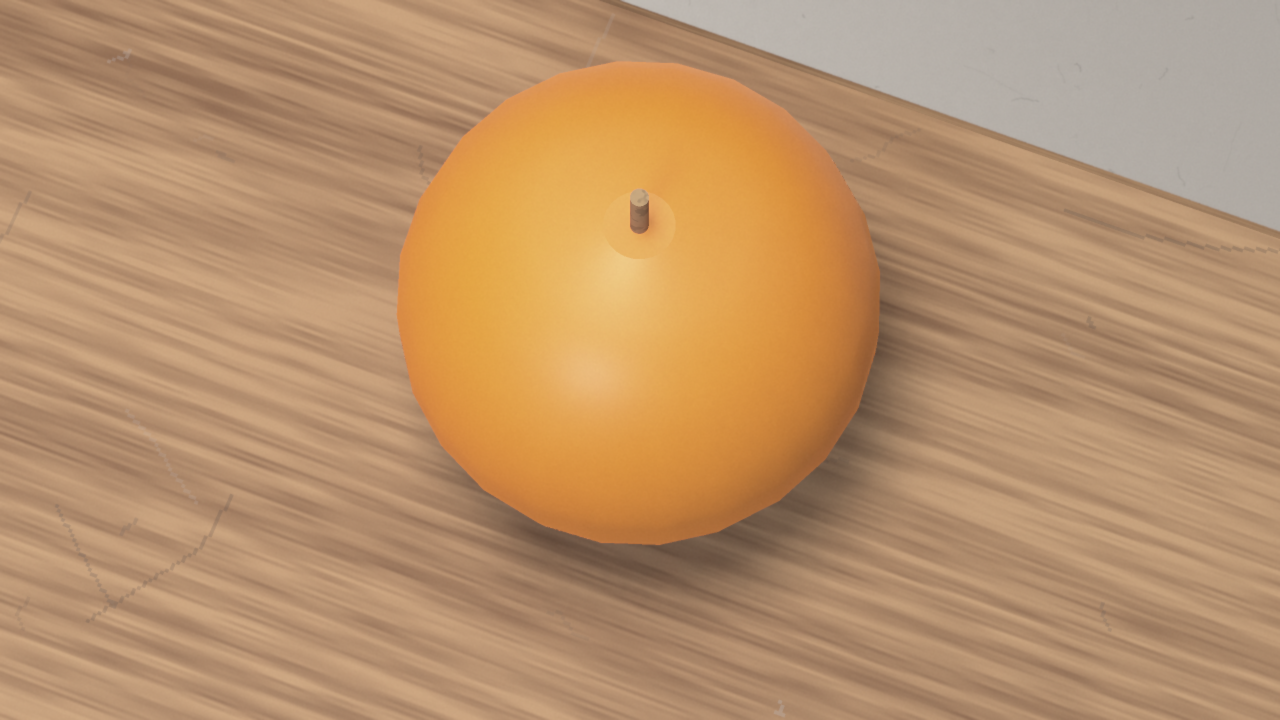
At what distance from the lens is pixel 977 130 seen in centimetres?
64.3

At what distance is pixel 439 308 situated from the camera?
22.89 inches

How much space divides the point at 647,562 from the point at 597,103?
7.4cm

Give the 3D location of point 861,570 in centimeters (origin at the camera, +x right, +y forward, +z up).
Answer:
(3.2, 62.1, -3.0)

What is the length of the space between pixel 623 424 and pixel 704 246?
0.03 metres

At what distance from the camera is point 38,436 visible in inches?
24.68

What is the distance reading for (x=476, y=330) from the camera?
57.7 centimetres

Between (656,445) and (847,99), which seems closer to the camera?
(656,445)

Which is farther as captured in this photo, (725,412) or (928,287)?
(928,287)

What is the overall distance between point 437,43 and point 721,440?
10.1cm

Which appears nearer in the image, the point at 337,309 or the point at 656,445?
the point at 656,445

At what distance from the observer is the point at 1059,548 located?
2.040ft

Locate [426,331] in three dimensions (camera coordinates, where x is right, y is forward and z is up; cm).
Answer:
(-2.9, 58.5, 0.4)

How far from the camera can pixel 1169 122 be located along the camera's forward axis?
1300mm

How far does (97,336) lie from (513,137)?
0.272ft

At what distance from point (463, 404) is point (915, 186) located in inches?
3.62

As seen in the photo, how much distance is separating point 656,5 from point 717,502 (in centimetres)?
73.8

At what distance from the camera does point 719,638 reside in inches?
24.31

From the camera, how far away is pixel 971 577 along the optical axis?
2.036ft

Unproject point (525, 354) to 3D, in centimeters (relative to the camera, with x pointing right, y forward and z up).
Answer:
(-1.5, 57.3, 0.1)

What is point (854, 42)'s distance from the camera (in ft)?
4.29
